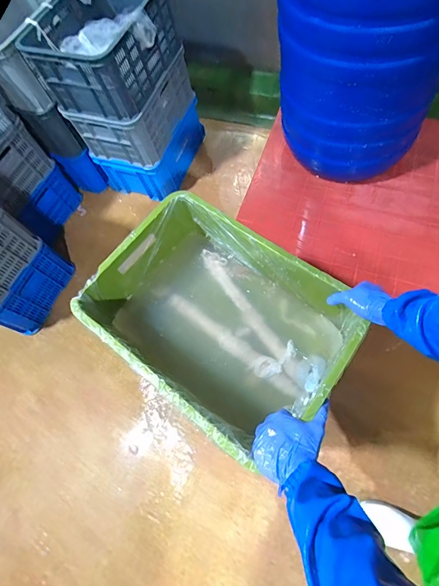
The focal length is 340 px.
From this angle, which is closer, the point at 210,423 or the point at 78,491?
the point at 210,423

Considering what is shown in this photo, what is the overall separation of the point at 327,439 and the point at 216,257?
2.536 feet

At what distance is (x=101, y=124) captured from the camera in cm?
134.6

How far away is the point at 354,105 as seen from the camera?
103.2 cm

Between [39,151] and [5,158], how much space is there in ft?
0.552

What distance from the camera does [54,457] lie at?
1373mm

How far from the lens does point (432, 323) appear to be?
18.69 inches

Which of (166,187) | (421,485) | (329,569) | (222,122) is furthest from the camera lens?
(222,122)

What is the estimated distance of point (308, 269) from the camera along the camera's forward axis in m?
0.679

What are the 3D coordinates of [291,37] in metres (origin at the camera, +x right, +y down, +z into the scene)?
(0.228, -0.809, 0.987)

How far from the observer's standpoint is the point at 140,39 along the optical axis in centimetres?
113.6

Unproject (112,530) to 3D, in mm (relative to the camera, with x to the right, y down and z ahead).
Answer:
(-345, 776, 1267)

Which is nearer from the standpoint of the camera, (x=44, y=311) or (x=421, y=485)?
(x=421, y=485)

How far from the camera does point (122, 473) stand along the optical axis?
4.313 feet

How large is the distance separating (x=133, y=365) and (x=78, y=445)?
2.936ft

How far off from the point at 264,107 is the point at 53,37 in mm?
1103

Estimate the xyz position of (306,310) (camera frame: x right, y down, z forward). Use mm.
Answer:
(220, 41, 851)

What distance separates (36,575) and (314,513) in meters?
1.251

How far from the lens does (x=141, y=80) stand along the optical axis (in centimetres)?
124.8

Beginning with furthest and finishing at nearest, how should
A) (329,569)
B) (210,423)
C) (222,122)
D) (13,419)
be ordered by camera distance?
(222,122), (13,419), (210,423), (329,569)

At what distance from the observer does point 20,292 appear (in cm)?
141.5

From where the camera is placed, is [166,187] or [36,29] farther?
[166,187]

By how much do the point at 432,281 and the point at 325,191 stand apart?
57.4cm
